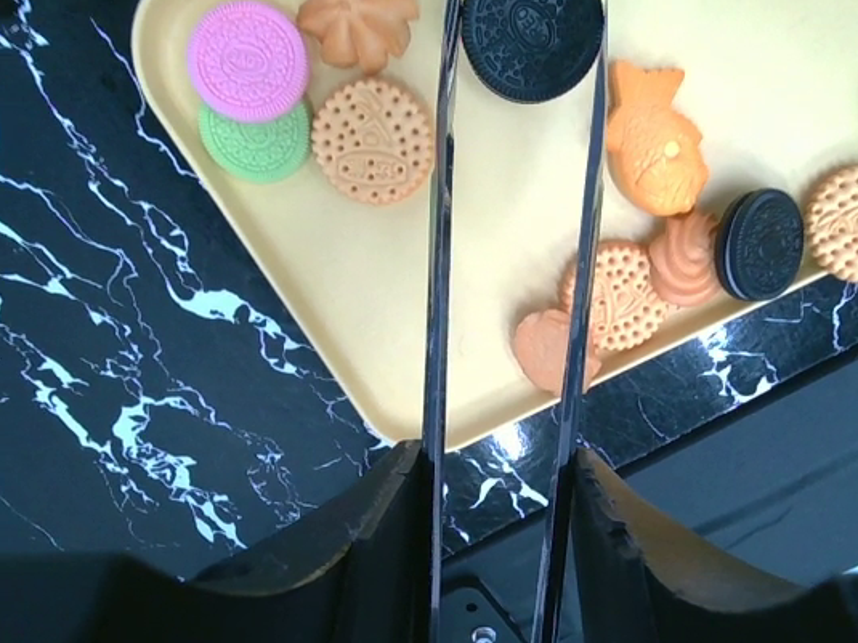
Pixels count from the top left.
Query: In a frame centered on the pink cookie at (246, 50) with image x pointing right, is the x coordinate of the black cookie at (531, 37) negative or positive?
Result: positive
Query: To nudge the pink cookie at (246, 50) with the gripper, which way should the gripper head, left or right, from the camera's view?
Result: left
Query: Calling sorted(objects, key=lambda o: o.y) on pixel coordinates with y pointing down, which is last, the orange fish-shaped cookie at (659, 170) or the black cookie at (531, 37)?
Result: the orange fish-shaped cookie
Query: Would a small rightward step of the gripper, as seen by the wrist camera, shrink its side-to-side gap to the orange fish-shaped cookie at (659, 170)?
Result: yes
